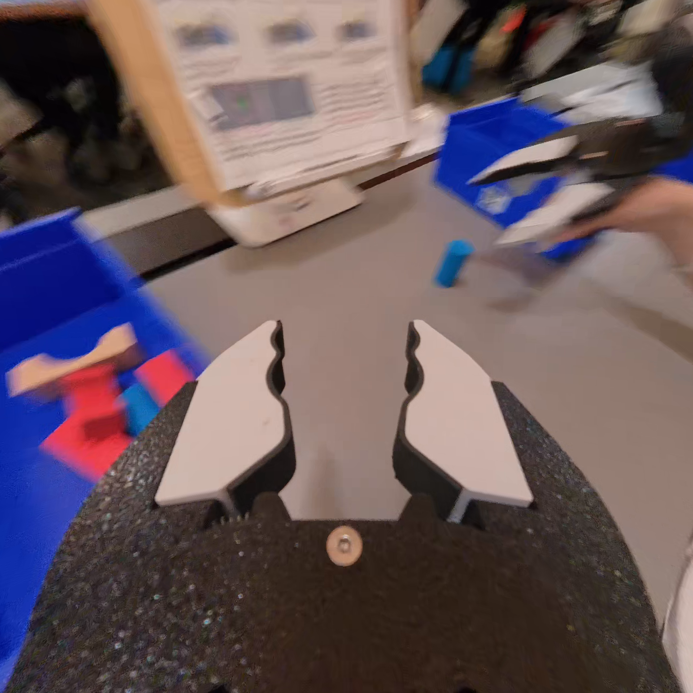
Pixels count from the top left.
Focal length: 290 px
Q1. Find how much deeper the spot at pixel (255, 260) is than the spot at pixel (511, 410) in this image.
A1. 32.6cm

Q2. Estimate the distance that separates the spot at pixel (255, 260) and the spot at pixel (352, 69).
A2. 25.3cm

Q3. Estimate, in the real 3D scene, the distance from the spot at pixel (511, 410) to the spot at pixel (91, 197).
A3. 214.7cm

Q4. Depth to the spot at pixel (430, 49), please.
A4. 268.2cm

Q5. The spot at pixel (655, 374) from the spot at pixel (430, 49), distance?
A5. 363.2cm

Q6. Along the viewing direction, how far away is the spot at pixel (352, 69)?
A6. 34.2cm

